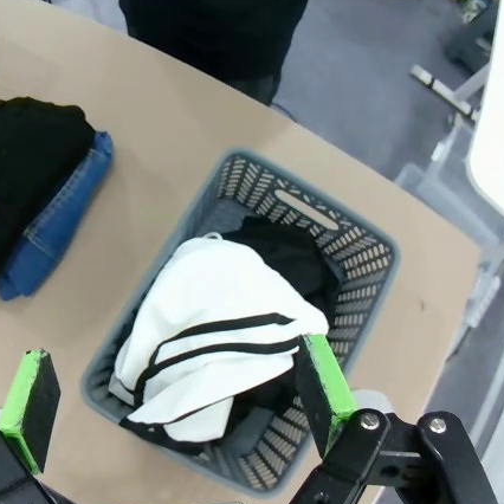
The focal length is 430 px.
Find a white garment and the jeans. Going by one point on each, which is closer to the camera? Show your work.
White garment: pixel (213, 280), depth ≈ 39.8 cm
Jeans: pixel (43, 245), depth ≈ 47.6 cm
Comparison: 39.8 < 47.6
Answer: white garment
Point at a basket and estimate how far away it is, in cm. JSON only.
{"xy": [256, 458], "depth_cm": 46.0}
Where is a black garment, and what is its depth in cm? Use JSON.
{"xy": [24, 143], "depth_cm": 44.5}
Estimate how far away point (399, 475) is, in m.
0.09
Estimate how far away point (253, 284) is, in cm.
39.1
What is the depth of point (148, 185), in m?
0.56
